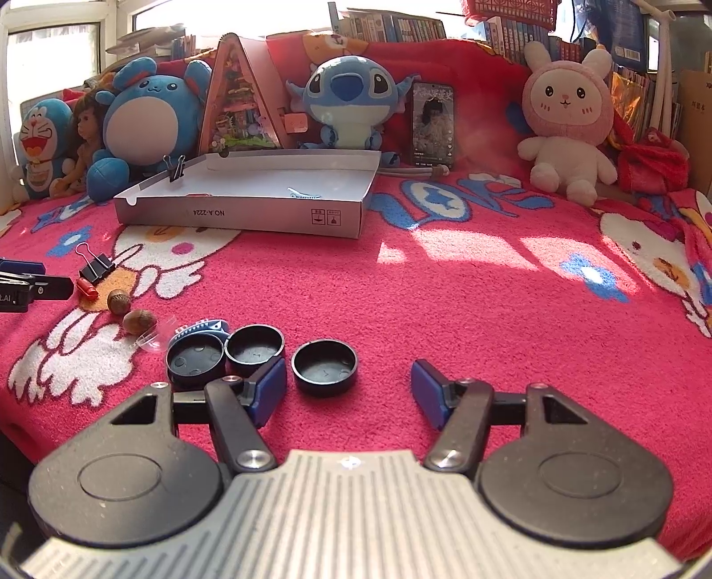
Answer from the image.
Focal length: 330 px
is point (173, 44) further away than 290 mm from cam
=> Yes.
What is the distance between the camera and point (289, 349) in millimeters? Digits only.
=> 186
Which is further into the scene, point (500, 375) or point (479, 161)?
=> point (479, 161)
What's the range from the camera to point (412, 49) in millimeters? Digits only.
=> 490
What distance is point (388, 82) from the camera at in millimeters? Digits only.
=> 441
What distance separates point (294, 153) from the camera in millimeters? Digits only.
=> 479
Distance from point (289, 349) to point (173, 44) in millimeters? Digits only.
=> 709
